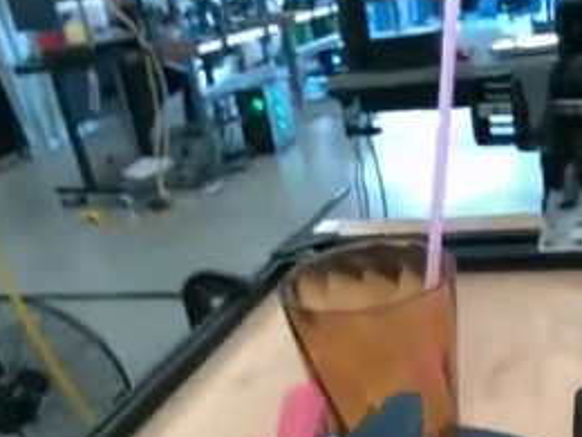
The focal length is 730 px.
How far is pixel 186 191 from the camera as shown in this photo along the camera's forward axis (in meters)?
4.676

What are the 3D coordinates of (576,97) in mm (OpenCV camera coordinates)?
(208, -89, 512)

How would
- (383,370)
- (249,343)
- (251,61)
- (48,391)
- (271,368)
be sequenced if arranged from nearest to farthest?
(383,370) < (271,368) < (249,343) < (48,391) < (251,61)

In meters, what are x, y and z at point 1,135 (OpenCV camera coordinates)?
(-2.179, -0.613, 6.158)

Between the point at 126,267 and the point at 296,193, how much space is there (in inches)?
43.49

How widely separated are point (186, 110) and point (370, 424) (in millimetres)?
4975

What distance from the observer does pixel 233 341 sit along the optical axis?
68.4cm

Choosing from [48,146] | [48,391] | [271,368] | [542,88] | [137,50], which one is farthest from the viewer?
[48,146]

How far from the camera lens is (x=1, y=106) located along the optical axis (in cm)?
611.7

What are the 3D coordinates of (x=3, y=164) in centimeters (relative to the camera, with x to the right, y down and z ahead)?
(-211.3, -38.1, 599.3)

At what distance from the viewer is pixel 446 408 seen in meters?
0.359

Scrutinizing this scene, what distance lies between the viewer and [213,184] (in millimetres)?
4703

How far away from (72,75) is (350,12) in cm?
401.0

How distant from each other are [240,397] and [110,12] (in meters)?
4.287

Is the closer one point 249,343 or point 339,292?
point 339,292

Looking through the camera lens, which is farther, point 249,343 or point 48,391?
point 48,391

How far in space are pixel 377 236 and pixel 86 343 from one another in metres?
1.081

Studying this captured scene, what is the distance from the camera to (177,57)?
4.651 metres

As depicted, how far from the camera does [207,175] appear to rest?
189.63 inches

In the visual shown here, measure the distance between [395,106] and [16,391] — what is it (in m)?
1.160

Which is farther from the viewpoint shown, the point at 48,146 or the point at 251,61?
the point at 48,146

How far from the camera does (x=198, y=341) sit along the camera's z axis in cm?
66.4

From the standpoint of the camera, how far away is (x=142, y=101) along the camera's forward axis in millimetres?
4831
